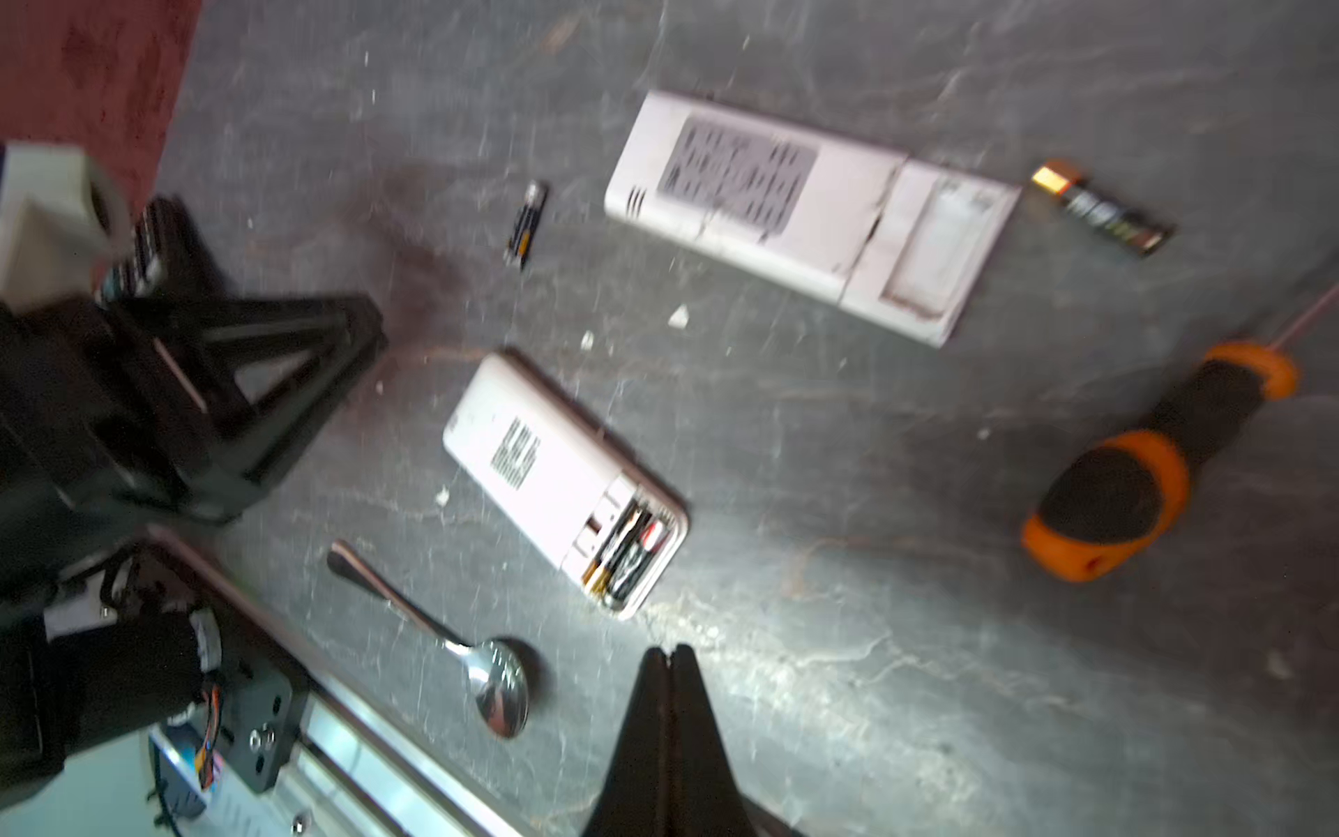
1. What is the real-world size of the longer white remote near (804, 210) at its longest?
Somewhere around 15.1 cm.
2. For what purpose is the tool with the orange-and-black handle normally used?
It is normally used to turn screws.
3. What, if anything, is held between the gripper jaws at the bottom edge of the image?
Nothing; the jaws appear empty.
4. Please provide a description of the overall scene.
Two white remote controls lie face down on a worn, dark grey surface, accompanied by loose batteries, a metal spoon and an orange-and-black screwdriver. One remote has batteries in its open compartment, while the other's compartment is empty. Black robotic hardware is visible at the left, and dark gripper jaws enter from the bottom edge.
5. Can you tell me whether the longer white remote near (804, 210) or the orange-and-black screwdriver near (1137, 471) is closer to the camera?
I'd say the orange-and-black screwdriver.
